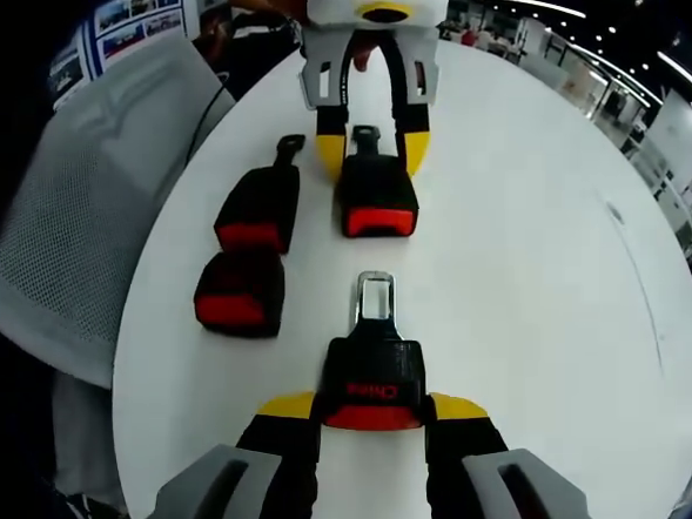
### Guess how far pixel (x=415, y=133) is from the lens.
0.172 m

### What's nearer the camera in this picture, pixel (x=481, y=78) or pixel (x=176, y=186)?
pixel (x=176, y=186)

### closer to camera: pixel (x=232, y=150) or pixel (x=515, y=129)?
pixel (x=232, y=150)

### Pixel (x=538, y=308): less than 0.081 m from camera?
no

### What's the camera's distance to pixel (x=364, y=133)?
0.250 m

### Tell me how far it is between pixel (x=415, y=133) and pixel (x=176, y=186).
0.256 m

